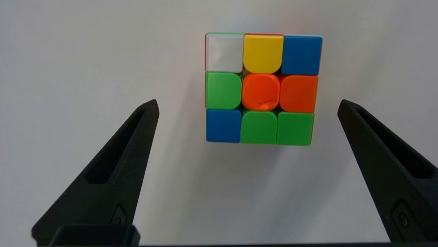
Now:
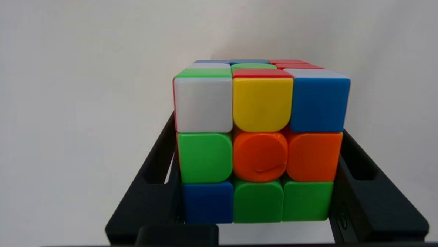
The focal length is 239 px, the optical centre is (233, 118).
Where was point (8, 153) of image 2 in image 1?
[22, 117]
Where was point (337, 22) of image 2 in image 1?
[328, 6]
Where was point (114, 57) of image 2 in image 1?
[125, 30]
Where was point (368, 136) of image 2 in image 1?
hidden
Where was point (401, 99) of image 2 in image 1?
[386, 80]
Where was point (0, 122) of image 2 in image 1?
[18, 87]
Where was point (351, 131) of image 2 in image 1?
hidden
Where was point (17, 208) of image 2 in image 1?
[27, 170]
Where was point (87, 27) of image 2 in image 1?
[102, 1]
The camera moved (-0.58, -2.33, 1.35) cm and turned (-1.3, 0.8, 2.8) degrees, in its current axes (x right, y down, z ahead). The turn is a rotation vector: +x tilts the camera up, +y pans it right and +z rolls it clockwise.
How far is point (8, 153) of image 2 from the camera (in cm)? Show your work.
In image 1: (22, 117)
Lens distortion: small
With the camera's turn undone = (22, 117) rotated by (1.3, -0.8, -2.8) degrees = (16, 122)
Parallax in y = 122 - 153 = -31 px
Pixels from centre = 122 - 118 = 4 px
Depth = (focal length * move down - pixels from centre * move ahead) / parallax = (239 * (-2.33) - 4 * 1.35) / (-31) = (-556.87 - 5.4) / (-31) = -562.27 / (-31) = 18.1 cm
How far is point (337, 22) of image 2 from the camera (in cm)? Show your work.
In image 1: (328, 6)
Lens distortion: small
With the camera's turn undone = (328, 6) rotated by (1.3, -0.8, -2.8) degrees = (319, -5)
Parallax in y = -5 - 22 = -27 px
Pixels from centre = -5 - 118 = -123 px
Depth = (focal length * move down - pixels from centre * move ahead) / parallax = (239 * (-2.33) - (-123) * 1.35) / (-27) = (-556.87 - (-166.05)) / (-27) = -390.82 / (-27) = 14.5 cm
